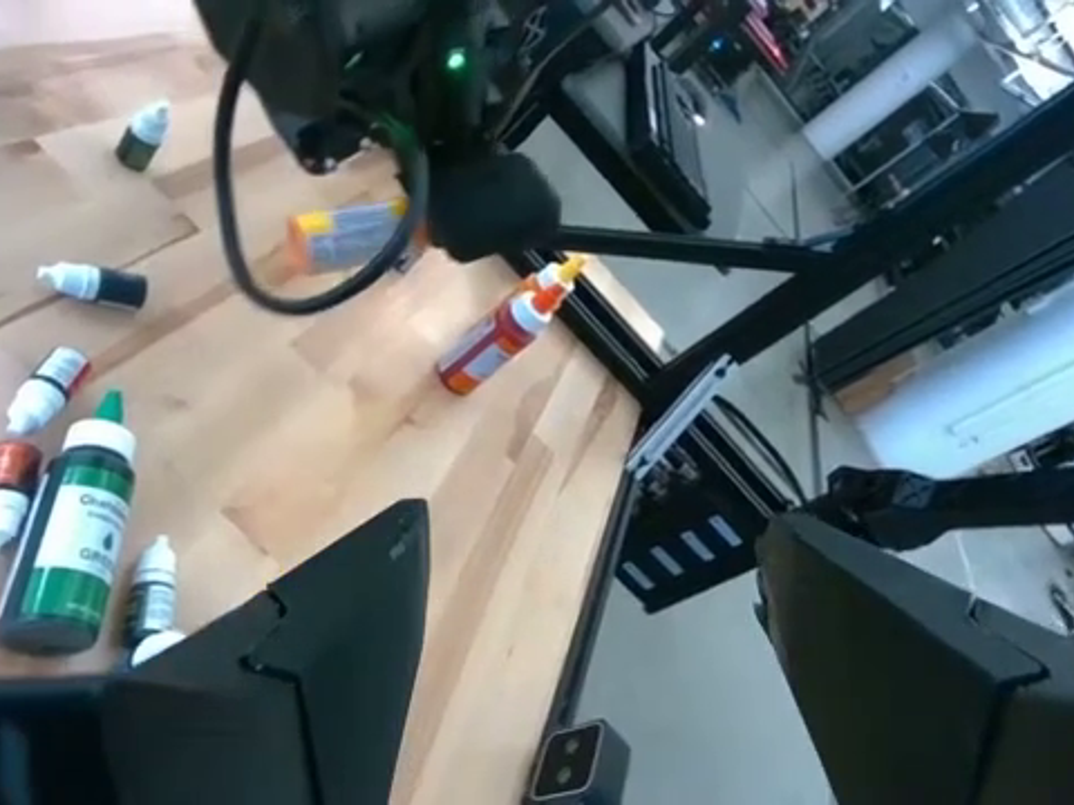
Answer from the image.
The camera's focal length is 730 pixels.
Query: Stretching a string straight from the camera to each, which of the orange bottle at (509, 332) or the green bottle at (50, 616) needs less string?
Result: The green bottle.
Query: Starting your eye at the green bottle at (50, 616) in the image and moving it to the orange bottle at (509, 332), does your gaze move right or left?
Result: Right.
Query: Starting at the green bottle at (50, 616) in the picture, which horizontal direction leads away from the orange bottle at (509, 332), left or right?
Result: Left.
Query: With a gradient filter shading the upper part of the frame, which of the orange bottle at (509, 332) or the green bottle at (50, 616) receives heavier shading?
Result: The orange bottle.
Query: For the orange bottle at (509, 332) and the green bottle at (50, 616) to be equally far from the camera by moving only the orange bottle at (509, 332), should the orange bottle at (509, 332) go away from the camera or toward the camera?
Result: Toward the camera.
